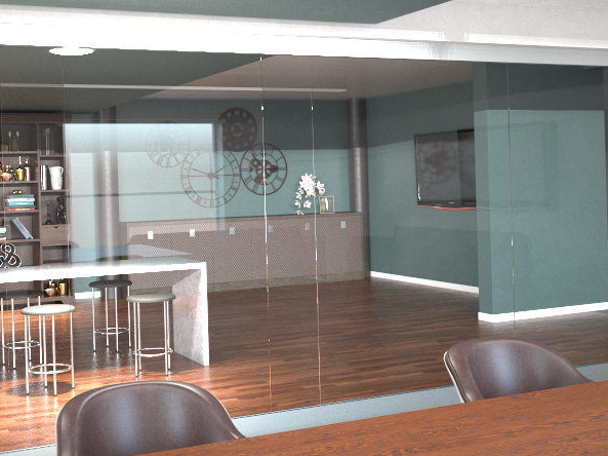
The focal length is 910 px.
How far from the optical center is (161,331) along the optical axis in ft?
14.1

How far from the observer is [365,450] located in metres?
1.85

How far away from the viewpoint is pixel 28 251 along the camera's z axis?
401 cm

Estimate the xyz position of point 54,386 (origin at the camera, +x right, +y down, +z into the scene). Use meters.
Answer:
(-1.12, 0.71, 4.09)

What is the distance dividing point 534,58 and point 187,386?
3.69 metres

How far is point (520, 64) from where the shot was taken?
5246mm

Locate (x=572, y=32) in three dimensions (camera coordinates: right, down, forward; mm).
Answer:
(1558, -1135, 5297)

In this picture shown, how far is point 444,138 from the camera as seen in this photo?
16.5 ft

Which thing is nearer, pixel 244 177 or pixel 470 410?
pixel 470 410

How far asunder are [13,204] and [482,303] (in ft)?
8.63

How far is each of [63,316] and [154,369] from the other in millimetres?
505

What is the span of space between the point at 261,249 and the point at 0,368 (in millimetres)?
2717

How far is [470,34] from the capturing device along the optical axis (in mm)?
4960

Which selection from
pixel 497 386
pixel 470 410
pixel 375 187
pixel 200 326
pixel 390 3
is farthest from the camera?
pixel 375 187

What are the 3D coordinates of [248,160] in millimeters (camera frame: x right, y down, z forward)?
(-274, -333, 4479)

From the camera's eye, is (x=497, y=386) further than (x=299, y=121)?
No

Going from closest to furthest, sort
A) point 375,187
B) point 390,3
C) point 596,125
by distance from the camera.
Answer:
point 390,3, point 375,187, point 596,125

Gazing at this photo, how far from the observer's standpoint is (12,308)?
3.99 metres

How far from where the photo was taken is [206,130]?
14.3ft

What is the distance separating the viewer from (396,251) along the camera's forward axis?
4.90m

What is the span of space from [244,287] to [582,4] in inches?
99.8

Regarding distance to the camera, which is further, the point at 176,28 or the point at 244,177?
the point at 244,177

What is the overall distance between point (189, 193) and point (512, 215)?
77.3 inches
